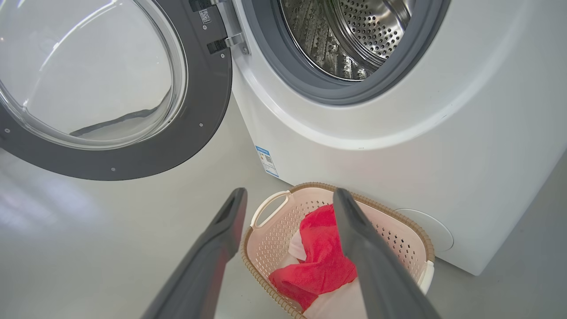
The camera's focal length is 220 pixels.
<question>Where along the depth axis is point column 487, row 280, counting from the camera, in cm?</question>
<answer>34.4</answer>
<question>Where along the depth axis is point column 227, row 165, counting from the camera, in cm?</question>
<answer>84.1</answer>
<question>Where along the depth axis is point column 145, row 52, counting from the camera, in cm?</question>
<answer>34.9</answer>
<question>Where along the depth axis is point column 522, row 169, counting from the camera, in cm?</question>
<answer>20.9</answer>
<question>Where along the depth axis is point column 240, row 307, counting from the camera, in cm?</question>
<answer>41.3</answer>
